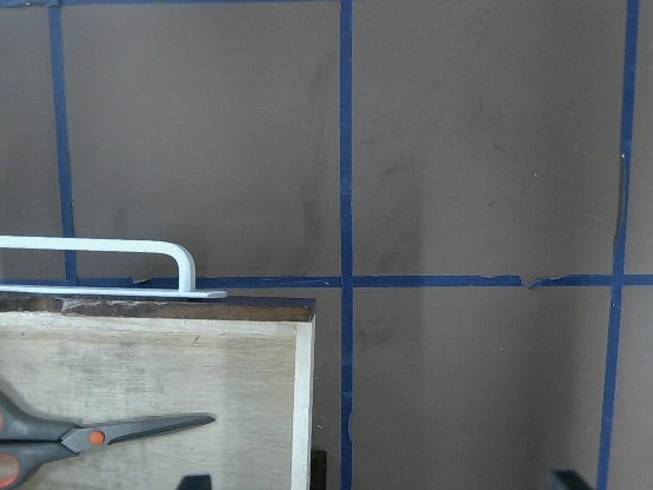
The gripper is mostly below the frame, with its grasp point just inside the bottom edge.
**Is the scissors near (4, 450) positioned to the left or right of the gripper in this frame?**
With the gripper as reference, the scissors near (4, 450) sits to the left.

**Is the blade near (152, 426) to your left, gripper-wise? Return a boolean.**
True

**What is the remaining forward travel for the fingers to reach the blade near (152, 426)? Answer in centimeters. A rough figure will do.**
Only counting the approach direction, the blade near (152, 426) is forward of the fingertip plane by 20cm.

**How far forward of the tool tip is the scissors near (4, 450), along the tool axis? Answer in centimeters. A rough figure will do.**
In the pointing direction, the distance still to close between the jaws and the scissors near (4, 450) is 19cm.

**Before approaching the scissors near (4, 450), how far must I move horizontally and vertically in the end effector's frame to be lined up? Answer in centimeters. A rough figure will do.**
In the gripper's own frame, pointing the fingers straight at the scissors near (4, 450) calls for a shift of 23cm left and 7cm down.

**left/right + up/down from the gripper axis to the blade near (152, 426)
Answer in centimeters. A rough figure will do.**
To center the blade near (152, 426) on the tool axis, the gripper moves 13cm left and 5cm down.

